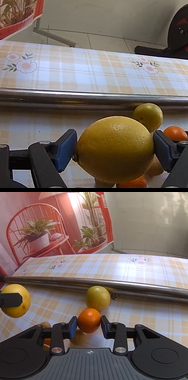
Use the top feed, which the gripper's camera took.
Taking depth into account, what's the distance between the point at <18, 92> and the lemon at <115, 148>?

Looks like 7.4 inches.

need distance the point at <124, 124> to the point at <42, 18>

The distance is about 51.0 inches.

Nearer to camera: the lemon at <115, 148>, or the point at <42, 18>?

The lemon at <115, 148>, it seems.

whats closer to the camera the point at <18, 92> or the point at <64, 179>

The point at <64, 179>, by the look of it.

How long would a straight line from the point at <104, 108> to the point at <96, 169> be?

Around 7.0 inches, point to point.

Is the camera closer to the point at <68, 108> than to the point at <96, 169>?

No.

